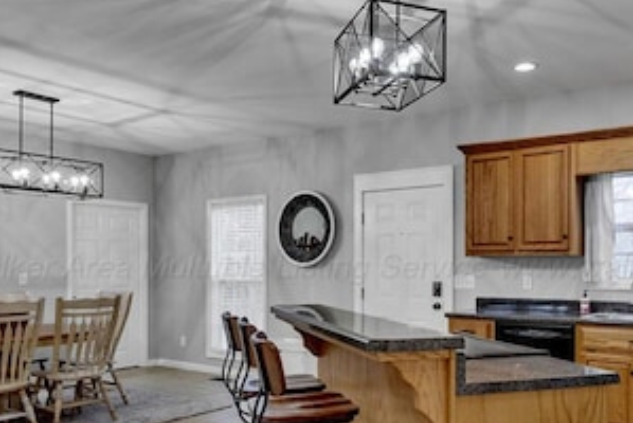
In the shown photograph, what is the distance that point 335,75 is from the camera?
456 centimetres

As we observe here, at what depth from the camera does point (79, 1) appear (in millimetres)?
3597

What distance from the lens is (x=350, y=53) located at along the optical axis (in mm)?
2774

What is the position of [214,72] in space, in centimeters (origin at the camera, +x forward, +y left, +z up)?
(472, 70, 98)

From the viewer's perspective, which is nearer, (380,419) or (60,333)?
(380,419)

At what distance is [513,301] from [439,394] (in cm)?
340

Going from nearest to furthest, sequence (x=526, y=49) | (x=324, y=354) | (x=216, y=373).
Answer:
(x=324, y=354) < (x=526, y=49) < (x=216, y=373)

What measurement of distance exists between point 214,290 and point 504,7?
5058 millimetres

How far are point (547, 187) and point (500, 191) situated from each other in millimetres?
379

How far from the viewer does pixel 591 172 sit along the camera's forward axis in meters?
4.45

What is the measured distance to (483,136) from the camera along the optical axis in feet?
17.4

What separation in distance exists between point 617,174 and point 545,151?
0.56m

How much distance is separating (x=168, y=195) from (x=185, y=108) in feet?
8.07

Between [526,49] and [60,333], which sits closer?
[526,49]

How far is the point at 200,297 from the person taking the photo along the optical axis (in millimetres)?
7627

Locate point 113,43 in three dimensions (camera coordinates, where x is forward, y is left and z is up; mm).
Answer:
(4210, 1250, 1038)

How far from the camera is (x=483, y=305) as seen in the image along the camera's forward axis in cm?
510

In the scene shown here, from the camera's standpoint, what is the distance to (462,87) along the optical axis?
4892mm

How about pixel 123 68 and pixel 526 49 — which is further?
pixel 123 68

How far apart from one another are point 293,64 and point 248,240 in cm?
307

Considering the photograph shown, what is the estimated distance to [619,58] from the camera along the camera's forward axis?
4.09 m

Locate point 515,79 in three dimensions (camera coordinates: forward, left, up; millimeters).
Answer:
(4621, -1486, 972)

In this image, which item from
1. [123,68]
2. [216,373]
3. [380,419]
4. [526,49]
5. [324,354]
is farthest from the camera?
[216,373]
